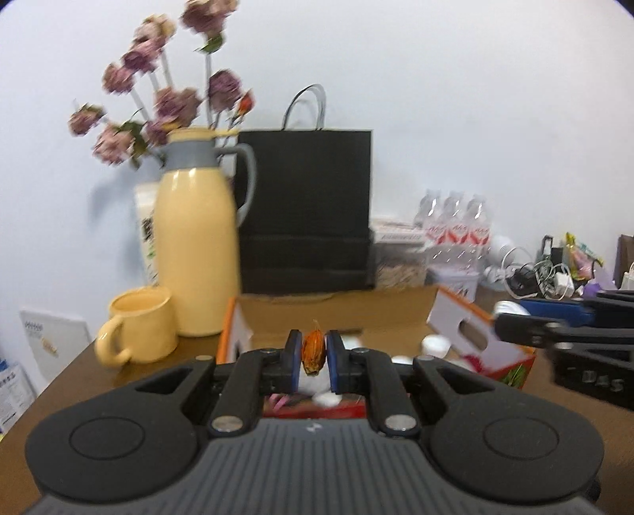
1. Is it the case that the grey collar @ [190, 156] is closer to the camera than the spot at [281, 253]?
Yes.
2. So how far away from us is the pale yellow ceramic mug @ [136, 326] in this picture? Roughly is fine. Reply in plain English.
The distance from the camera to the pale yellow ceramic mug @ [136, 326] is 32 centimetres.
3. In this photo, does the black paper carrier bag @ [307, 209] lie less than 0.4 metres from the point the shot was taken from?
No.
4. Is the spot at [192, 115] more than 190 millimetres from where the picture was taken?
Yes.
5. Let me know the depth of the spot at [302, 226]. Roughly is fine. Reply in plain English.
The camera sees the spot at [302, 226] at a depth of 53 centimetres.
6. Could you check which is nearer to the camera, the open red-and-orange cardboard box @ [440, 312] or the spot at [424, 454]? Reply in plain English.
The open red-and-orange cardboard box @ [440, 312] and the spot at [424, 454] differ in depth, and the closer of them is the spot at [424, 454].
